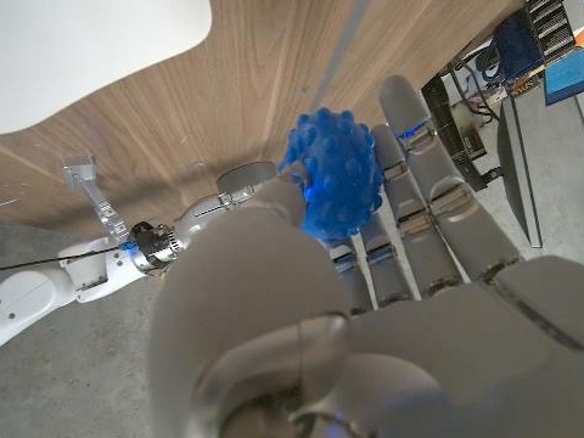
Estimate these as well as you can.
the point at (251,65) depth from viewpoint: 304 millimeters.
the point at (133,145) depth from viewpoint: 372 millimeters.
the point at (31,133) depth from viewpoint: 292 millimeters.
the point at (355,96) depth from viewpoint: 469 millimeters.
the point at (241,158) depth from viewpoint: 553 millimeters.
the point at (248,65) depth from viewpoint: 303 millimeters.
